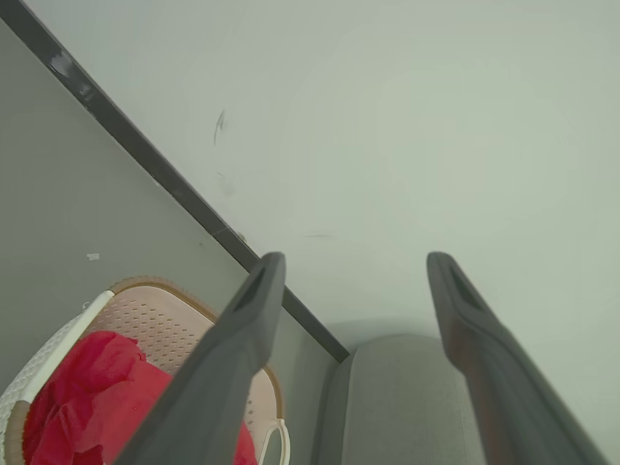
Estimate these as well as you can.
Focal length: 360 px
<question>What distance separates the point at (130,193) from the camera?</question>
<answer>It's 62.0 centimetres away.</answer>
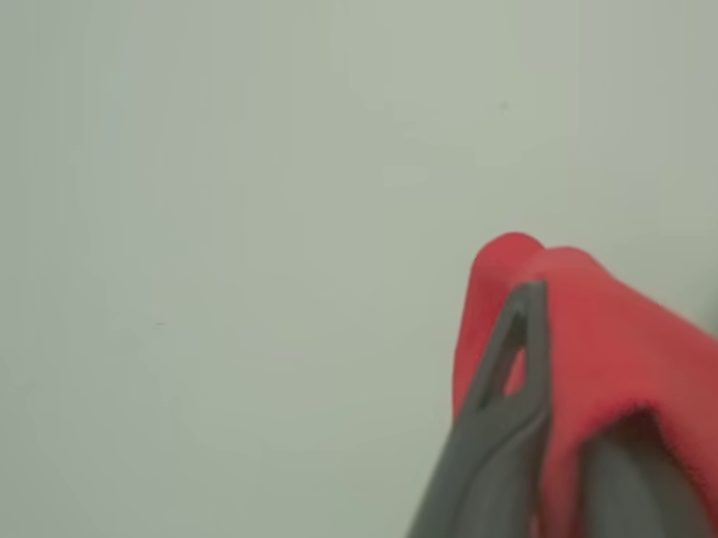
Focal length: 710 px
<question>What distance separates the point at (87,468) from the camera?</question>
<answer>It's 50.5 centimetres away.</answer>
